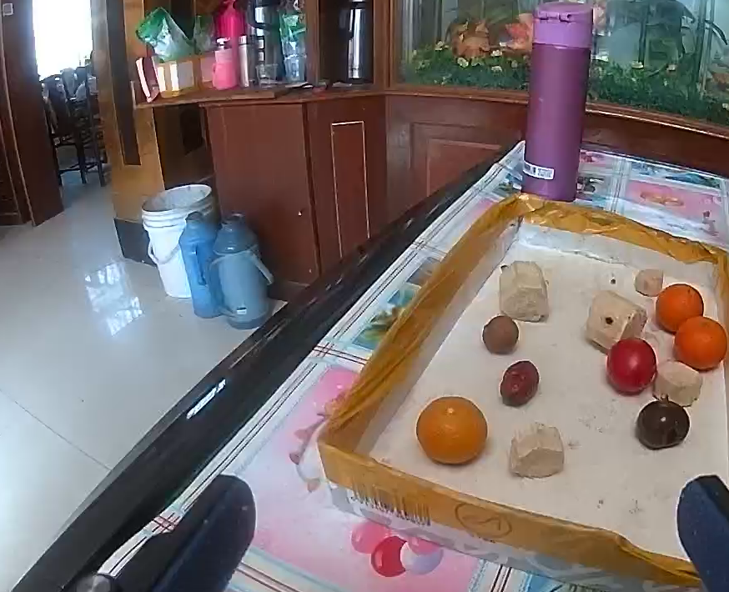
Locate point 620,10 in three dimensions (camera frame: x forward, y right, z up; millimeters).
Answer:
(1097, 642, 791)

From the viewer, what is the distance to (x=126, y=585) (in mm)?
67

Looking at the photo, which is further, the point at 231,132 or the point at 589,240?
the point at 231,132

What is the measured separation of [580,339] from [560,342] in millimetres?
15

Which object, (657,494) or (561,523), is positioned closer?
(561,523)

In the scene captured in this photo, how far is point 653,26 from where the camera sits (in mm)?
1076

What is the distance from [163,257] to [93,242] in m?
1.113

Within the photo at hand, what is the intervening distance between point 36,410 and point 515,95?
1.773m

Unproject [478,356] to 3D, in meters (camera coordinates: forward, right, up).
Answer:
(0.299, 0.068, -0.036)

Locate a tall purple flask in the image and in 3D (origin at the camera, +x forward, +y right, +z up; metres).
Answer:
(558,102), at (0.475, 0.191, 0.204)

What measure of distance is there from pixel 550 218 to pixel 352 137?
3.976 feet

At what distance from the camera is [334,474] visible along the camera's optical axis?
0.204 m

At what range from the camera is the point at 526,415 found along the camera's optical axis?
0.833ft

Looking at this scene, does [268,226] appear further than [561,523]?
Yes

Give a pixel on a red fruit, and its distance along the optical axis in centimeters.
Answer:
[631, 366], 25.1 centimeters

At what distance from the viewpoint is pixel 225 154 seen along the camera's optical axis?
1654mm

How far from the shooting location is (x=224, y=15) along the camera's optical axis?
172.5cm

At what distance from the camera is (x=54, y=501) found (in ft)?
3.692

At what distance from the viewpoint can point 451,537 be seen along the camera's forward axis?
18.5 cm
